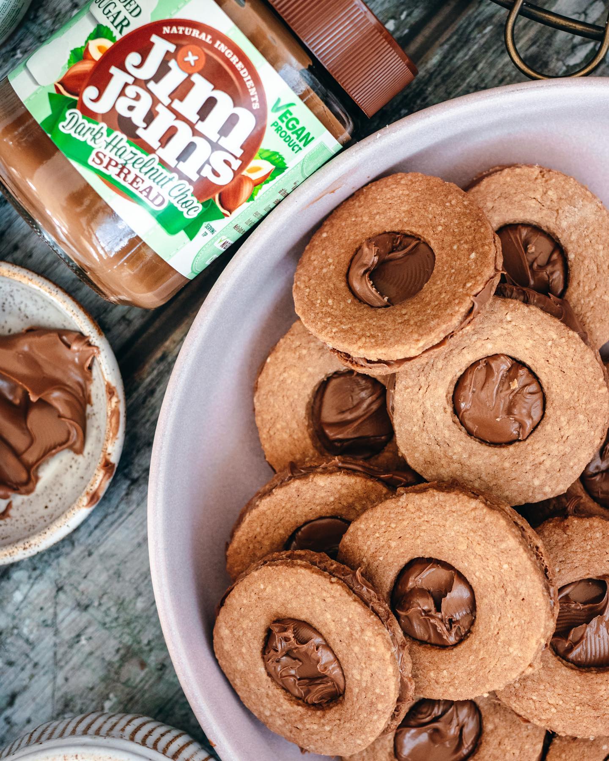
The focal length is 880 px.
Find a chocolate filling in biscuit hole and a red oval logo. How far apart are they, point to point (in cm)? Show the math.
Chocolate filling in biscuit hole: at (498, 400), depth ≈ 24.8 cm
Red oval logo: at (181, 99), depth ≈ 23.3 cm
Difference in the image plane ≈ 11.9 cm
Depth difference = 24.8 − 23.3 = 1.5 cm
Total distance = √(difference in the image plane² + depth difference²) = √(11.9² + 1.5²) = 12.0 cm
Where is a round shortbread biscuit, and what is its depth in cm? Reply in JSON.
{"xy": [484, 569], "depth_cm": 24.2}
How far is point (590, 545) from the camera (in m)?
0.253
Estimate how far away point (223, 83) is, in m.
0.232
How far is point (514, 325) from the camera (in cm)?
24.6
